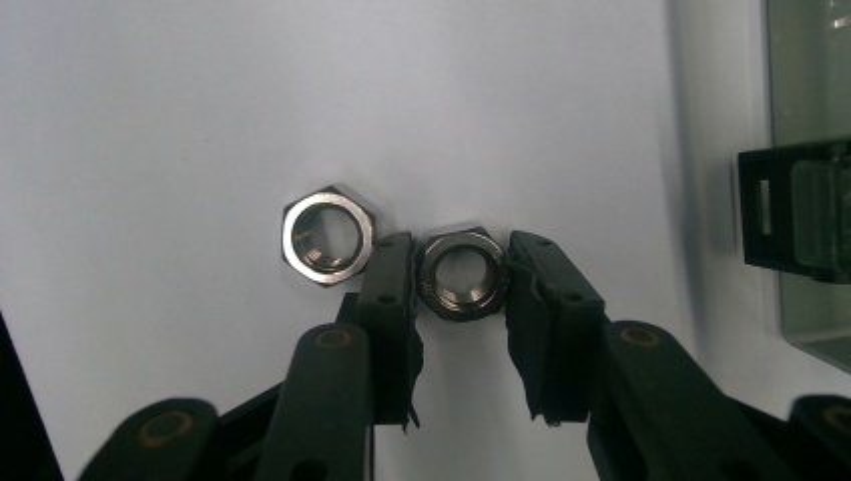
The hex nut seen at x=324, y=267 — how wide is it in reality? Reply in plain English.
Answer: The hex nut seen at x=324, y=267 has a width of 0.022 m.
